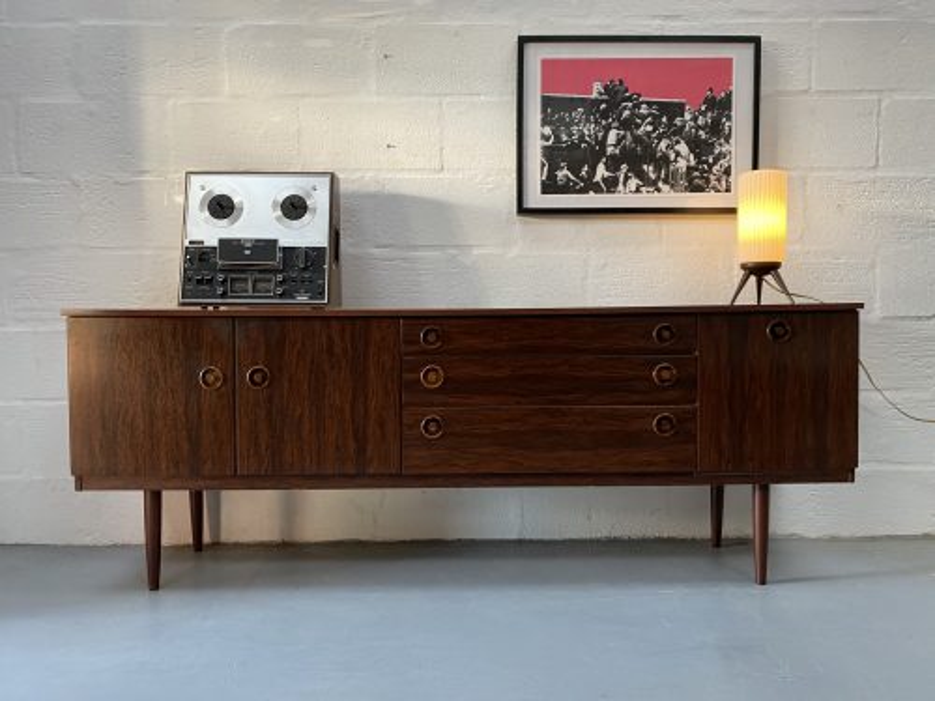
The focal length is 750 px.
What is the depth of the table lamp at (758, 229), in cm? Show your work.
Endpoints: (759, 169), (759, 305)
True size ≈ 36.7 cm
Size in the image = 305 - 169 = 136 px
Distance from the camera = focal length · true size / size in the image = 750 · 36.7 / 136 = 202.4 cm
